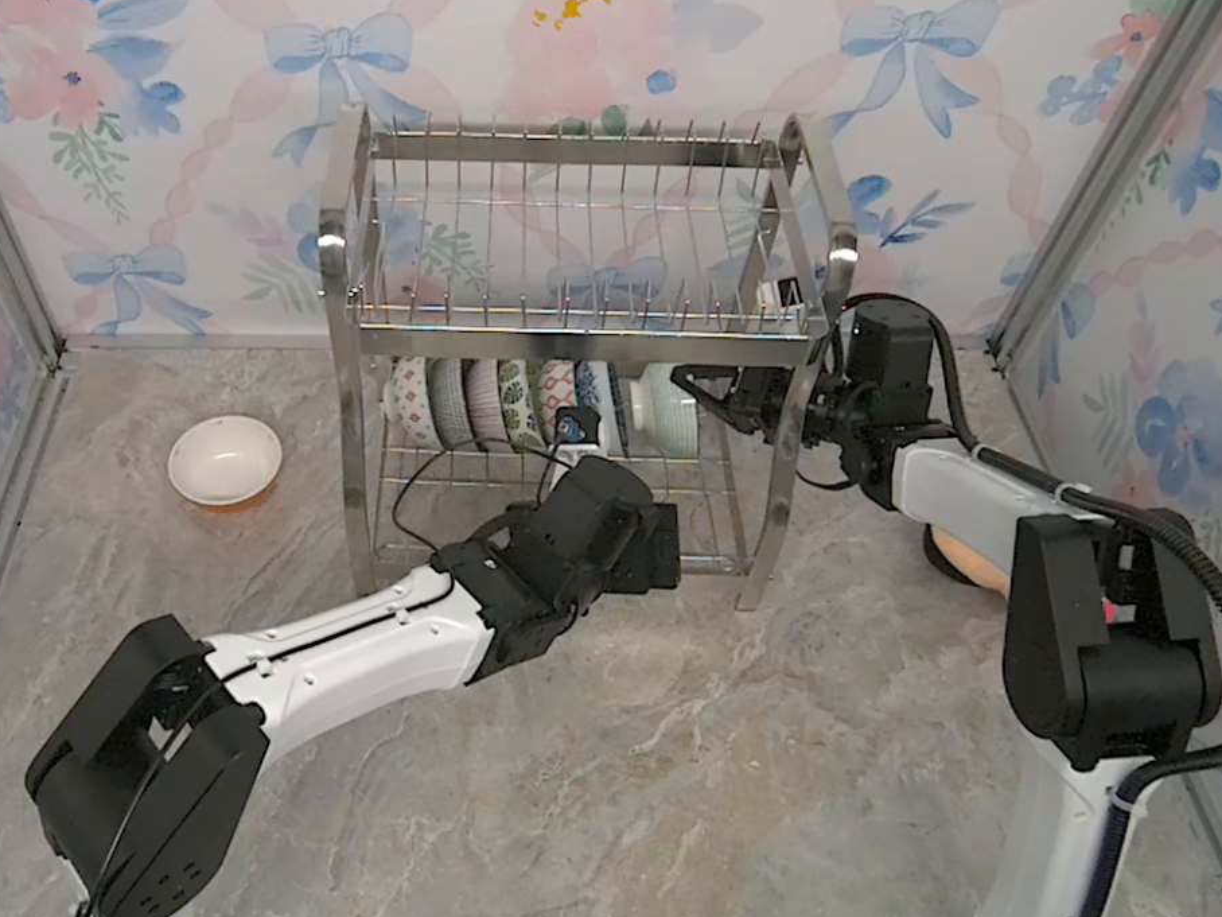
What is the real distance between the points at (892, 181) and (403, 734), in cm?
78.5
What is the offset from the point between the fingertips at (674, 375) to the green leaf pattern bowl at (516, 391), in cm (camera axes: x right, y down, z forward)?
-14.7, 1.2, 6.8
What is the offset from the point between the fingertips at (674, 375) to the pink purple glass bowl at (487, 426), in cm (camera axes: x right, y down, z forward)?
-17.6, 4.7, 7.4
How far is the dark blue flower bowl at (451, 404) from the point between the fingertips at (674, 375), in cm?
22.6
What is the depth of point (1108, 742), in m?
0.580
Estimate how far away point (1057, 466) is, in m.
1.184
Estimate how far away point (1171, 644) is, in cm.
55.5
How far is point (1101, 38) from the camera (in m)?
0.976
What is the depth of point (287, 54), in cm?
98.6
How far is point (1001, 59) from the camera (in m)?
0.991
